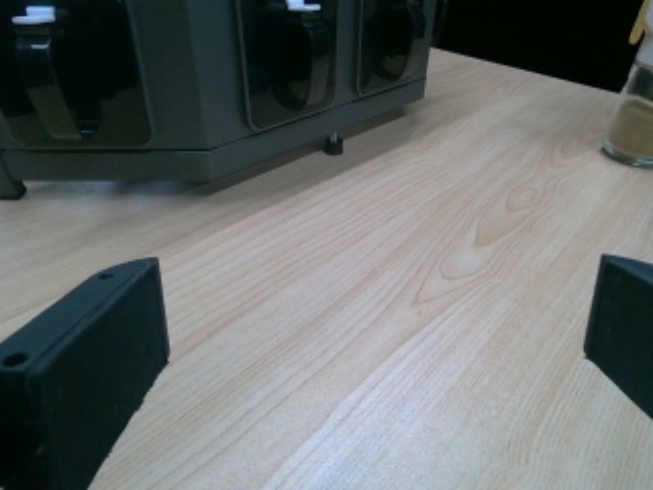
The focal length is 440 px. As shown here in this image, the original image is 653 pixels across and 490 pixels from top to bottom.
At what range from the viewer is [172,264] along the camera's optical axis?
0.257 m

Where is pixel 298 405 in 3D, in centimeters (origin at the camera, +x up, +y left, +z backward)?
(-6.8, 1.2, -18.7)

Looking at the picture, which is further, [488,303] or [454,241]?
[454,241]

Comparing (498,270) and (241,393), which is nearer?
(241,393)

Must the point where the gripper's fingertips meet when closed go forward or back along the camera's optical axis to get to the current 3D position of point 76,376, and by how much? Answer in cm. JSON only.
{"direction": "back", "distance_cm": 4.8}

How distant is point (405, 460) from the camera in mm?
170

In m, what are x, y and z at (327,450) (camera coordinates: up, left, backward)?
(-0.080, 0.000, -0.171)

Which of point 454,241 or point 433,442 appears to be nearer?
point 433,442

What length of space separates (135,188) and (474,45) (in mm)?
916

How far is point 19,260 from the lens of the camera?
0.249 meters

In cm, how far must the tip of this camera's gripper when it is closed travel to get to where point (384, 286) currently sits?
14.4

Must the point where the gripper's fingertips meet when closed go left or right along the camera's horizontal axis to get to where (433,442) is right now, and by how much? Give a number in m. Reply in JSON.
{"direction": "right", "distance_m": 0.033}

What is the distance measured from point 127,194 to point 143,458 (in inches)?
8.08

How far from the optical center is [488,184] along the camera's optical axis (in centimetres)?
37.5

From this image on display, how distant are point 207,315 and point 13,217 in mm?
161

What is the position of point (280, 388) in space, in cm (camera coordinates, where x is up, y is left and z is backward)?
(-6.2, 2.0, -19.2)

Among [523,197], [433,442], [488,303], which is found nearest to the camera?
[433,442]

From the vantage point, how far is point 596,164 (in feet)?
1.406

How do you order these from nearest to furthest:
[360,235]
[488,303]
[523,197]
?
[488,303], [360,235], [523,197]

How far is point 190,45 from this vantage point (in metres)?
0.249

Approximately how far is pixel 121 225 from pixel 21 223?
61 millimetres

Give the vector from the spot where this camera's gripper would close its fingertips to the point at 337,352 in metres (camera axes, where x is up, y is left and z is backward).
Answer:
(-0.044, 0.005, -0.098)

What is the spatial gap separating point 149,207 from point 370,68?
21.3cm

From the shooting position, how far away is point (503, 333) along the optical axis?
0.230 meters

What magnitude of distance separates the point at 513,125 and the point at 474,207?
22.1cm

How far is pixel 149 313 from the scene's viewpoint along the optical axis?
0.087m

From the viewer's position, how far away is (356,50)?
0.354m
